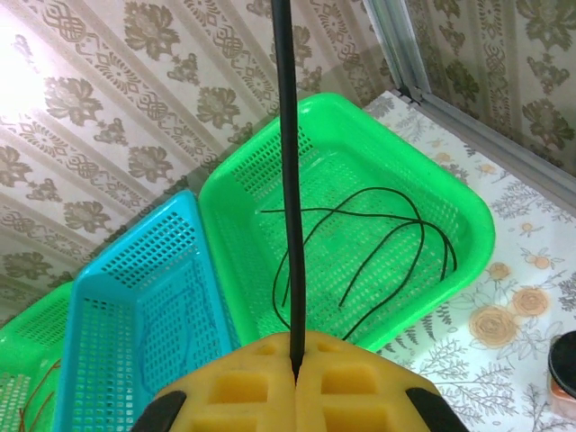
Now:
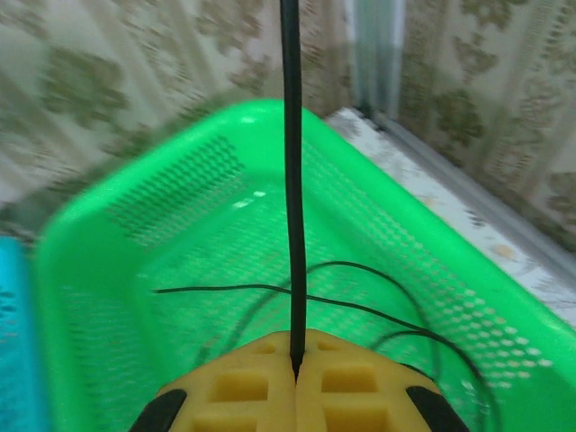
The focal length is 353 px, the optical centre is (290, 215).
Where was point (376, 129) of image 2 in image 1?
[409, 101]
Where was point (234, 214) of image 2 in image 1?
[308, 172]
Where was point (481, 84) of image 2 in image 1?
[463, 53]
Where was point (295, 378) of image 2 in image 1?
on the gripper
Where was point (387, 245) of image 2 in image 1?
[390, 169]
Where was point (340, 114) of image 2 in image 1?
[382, 96]
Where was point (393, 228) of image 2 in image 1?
[387, 155]
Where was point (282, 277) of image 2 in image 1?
[336, 204]
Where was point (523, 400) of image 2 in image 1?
[461, 242]
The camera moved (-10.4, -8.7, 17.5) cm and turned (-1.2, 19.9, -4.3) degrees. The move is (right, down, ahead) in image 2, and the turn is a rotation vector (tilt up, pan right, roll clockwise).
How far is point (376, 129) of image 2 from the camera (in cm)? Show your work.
Match in image 1: (409, 101)
Lens distortion: small
Without the rotation = (409, 101) rotated by (1.2, -19.9, 4.3) degrees = (291, 104)
Shift in x = 291 - 376 = -85 px
Pixels from centre = 291 - 290 = 1 px
Depth = (focal length * move right - pixels from centre * move ahead) / shift = (353 * (-10.4) - 1 * 17.5) / (-85) = (-3671.2 - 17.5) / (-85) = -3688.7 / (-85) = 43.4 cm
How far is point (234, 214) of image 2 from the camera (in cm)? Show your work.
Match in image 1: (308, 172)
Lens distortion: small
Without the rotation = (308, 172) rotated by (1.2, -19.9, 4.3) degrees = (186, 159)
Shift in y = 159 - 214 = -55 px
Pixels from centre = 159 - 215 = -56 px
Depth = (focal length * move down - pixels from centre * move ahead) / shift = (353 * (-8.7) - (-56) * 17.5) / (-55) = (-3071.1 - (-980)) / (-55) = -2091.1 / (-55) = 38.0 cm
